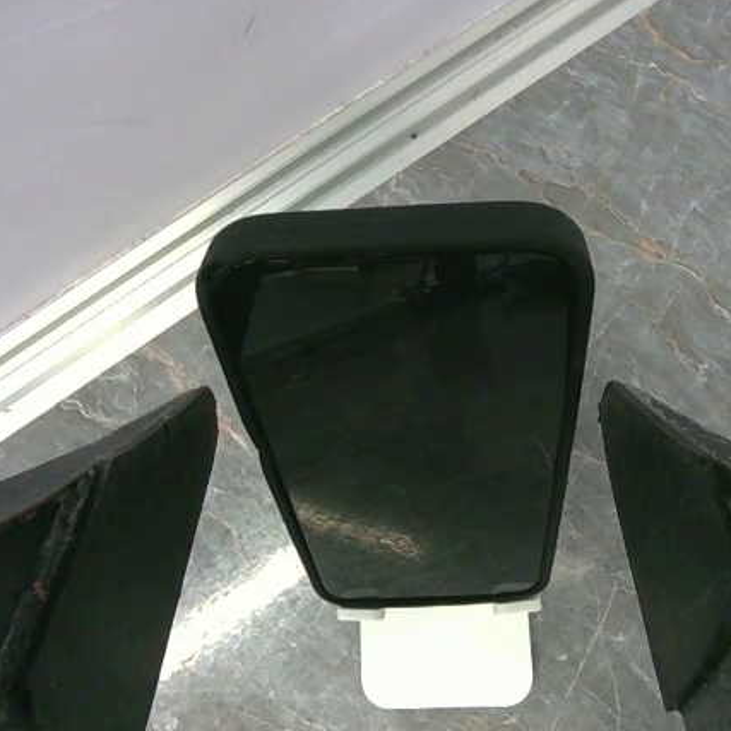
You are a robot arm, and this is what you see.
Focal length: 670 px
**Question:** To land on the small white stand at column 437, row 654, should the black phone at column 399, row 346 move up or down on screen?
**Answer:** down

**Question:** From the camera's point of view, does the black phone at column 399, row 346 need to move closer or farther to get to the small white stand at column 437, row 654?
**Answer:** farther

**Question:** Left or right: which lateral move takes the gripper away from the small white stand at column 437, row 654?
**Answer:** left

